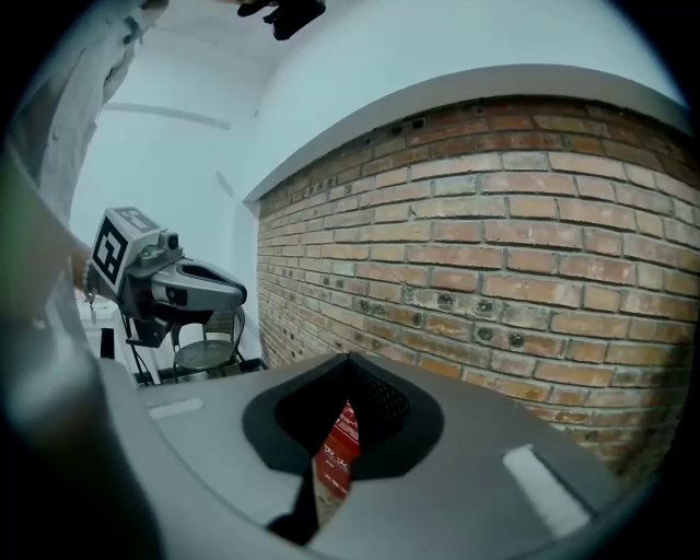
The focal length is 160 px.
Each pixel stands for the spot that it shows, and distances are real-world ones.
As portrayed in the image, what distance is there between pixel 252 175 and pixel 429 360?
1.314m

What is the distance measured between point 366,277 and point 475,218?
350mm

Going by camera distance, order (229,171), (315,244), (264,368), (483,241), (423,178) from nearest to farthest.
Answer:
(483,241) < (423,178) < (315,244) < (229,171) < (264,368)

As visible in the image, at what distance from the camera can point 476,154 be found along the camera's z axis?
29.9 centimetres

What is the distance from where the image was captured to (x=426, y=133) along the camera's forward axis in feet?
1.230

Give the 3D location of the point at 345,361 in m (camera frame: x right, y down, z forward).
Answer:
(-0.002, 0.057, 0.100)

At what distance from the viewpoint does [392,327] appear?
0.476m

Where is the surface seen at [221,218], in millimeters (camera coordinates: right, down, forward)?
(-976, -424, 1051)

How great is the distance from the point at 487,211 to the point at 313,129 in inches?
24.16

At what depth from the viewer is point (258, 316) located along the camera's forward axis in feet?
4.186

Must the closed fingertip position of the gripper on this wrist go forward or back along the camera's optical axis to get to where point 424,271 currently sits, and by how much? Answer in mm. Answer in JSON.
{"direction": "forward", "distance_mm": 305}

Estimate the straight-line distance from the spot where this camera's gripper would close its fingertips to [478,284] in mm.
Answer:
377

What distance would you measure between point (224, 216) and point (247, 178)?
0.346 meters

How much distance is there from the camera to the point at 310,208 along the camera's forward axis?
29.27 inches

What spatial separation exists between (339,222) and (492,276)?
515mm

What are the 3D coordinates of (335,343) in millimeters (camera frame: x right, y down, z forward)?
(-56, 289, 645)

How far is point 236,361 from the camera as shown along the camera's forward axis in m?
1.263

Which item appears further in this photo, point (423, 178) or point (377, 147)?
point (377, 147)

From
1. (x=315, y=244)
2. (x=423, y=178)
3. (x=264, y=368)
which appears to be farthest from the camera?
(x=264, y=368)

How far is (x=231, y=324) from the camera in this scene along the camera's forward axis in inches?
41.73

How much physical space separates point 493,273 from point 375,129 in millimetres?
598

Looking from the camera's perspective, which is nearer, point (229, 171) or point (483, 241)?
point (483, 241)

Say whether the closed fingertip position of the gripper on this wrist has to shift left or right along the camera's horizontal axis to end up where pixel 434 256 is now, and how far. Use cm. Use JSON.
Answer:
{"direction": "right", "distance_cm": 22.6}

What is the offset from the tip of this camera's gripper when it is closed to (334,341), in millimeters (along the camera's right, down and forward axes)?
(-54, 227, 541)

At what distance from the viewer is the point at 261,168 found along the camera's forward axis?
78.0 centimetres

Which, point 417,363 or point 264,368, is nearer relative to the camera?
point 417,363

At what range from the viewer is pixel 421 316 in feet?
1.368
